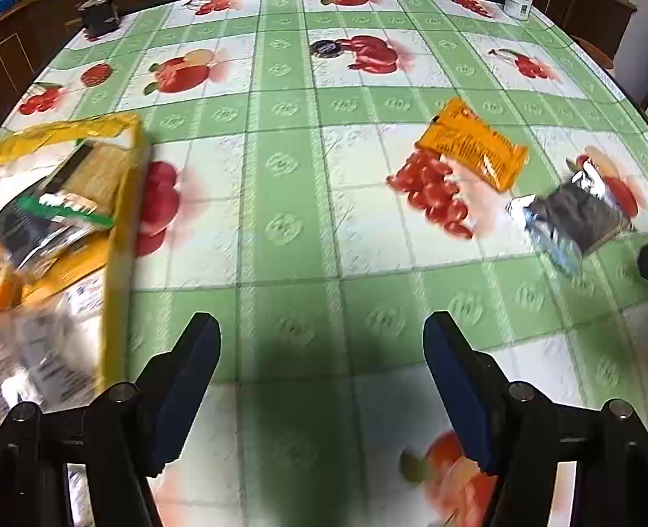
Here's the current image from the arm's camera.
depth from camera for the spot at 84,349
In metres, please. Somewhere near 0.187 m.
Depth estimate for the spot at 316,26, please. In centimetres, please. Looks like 38.3 cm.
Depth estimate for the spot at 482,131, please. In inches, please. Depth: 10.1 in.
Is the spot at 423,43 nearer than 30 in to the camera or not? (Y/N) Y
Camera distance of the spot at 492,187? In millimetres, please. 256 mm.
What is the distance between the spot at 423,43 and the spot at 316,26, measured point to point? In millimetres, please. Close to 133 mm.
